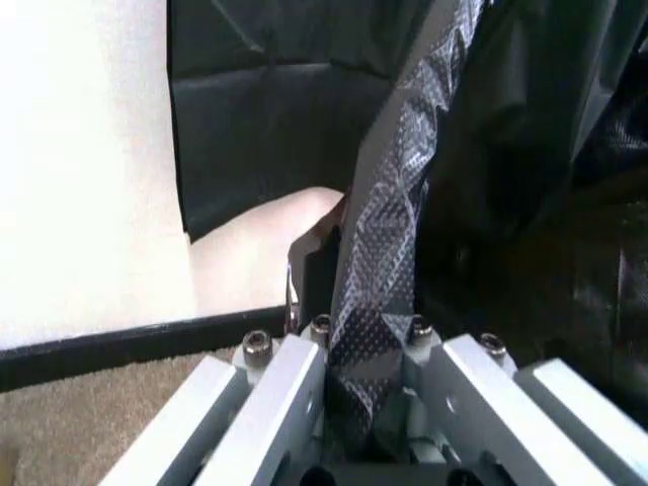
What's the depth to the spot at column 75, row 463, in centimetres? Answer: It's 36.7 centimetres away.
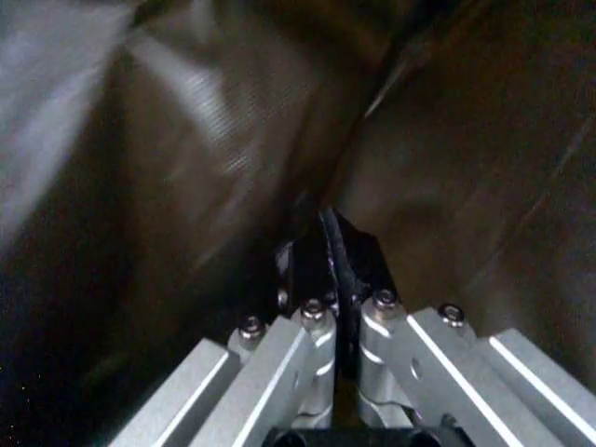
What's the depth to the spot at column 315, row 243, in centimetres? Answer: It's 12.1 centimetres away.
